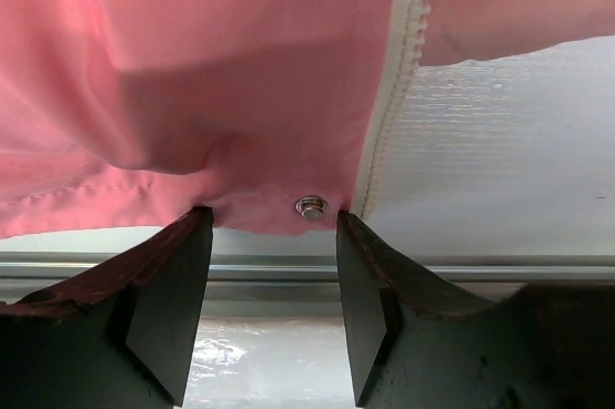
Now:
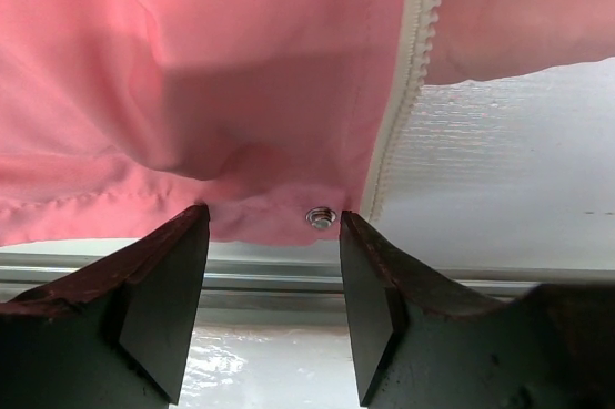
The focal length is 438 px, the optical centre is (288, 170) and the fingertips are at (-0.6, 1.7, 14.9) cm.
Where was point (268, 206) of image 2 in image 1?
[255, 196]
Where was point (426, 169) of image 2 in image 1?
[424, 155]
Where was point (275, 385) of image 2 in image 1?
[275, 375]
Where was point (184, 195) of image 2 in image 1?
[166, 187]
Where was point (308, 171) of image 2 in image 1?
[294, 161]
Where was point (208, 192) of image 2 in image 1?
[190, 184]
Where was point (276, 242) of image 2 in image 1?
[267, 231]
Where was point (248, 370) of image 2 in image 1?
[246, 362]
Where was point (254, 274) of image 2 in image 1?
[248, 265]
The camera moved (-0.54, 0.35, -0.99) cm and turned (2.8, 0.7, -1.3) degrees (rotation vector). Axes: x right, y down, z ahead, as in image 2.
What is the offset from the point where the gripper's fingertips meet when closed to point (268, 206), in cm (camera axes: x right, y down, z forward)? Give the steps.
Same point in image 1: (255, 196)
Lens distortion: small
Without the rotation = (255, 196) rotated by (-2.8, -0.7, 1.3) degrees = (249, 217)
Parallax in x = 249 - 268 = -19 px
Pixels from centre = 249 - 288 = -39 px
Depth = (focal length * move right - pixels from centre * move ahead) / parallax = (438 * (-0.54) - (-39) * (-0.99)) / (-19) = (-236.52 - 38.61) / (-19) = -275.13 / (-19) = 14.5 cm
Right of the camera = (x - centre x) * depth / focal length = (268 - 288) * 14.5 / 438 = -0.7 cm
Down from the camera = (y - centre y) * depth / focal length = (206 - 170) * 14.5 / 438 = 1.2 cm
Offset = (right, down, depth) - fingertips = (-0.7, 1.2, 14.5) - (-0.6, 1.7, 14.9) = (-0.1, -0.5, -0.4) cm
If I closed now, would that point be between the fingertips? yes
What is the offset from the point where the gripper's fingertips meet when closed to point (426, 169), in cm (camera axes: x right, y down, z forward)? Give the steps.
Same point in image 1: (424, 155)
Lens distortion: small, but the shift is too small to rely on once the turn is undone
Estimated depth ≈ 14.5 cm
Right of the camera = (x - centre x) * depth / focal length = (426 - 288) * 14.5 / 438 = 4.6 cm
Down from the camera = (y - centre y) * depth / focal length = (169 - 170) * 14.5 / 438 = 0.0 cm
Offset = (right, down, depth) - fingertips = (4.6, 0.0, 14.5) - (-0.6, 1.7, 14.9) = (5.2, -1.7, -0.4) cm
If I closed now, would that point be between the fingertips? no
